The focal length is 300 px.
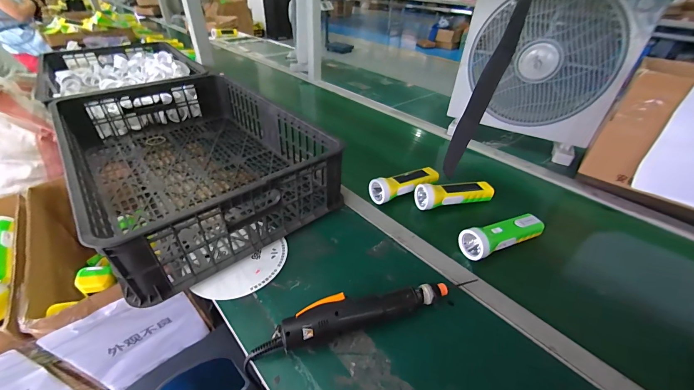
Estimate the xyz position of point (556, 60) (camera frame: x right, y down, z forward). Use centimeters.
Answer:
(51.0, -32.8, 72.5)

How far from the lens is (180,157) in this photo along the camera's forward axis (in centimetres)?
76.0

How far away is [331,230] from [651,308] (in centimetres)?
63.5

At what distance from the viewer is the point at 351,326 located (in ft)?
1.29

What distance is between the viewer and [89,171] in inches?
26.86

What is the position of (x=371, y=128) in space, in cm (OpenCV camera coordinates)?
(12.3, -33.0, 147.9)

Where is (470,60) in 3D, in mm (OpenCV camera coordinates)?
(343, -375, 826)

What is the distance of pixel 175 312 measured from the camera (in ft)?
1.84

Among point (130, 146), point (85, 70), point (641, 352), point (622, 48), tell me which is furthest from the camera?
point (85, 70)

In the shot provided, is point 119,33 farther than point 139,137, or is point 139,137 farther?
point 119,33

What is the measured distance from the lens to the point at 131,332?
52.4 cm

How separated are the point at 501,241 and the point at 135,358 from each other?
70.8 centimetres

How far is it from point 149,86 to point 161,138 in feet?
0.47

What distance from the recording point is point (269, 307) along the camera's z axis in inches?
17.32

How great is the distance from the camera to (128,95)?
2.599 ft

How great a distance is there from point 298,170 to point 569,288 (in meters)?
0.78

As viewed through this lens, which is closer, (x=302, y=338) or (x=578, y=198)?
(x=302, y=338)

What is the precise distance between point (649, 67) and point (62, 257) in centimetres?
127.2

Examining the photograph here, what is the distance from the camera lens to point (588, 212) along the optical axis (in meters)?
0.79

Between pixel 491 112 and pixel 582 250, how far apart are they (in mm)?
448

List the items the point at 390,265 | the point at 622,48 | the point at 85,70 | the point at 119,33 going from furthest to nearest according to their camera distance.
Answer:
the point at 119,33 > the point at 85,70 > the point at 622,48 > the point at 390,265

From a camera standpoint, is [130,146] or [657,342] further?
[130,146]

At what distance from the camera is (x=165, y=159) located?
0.75 meters
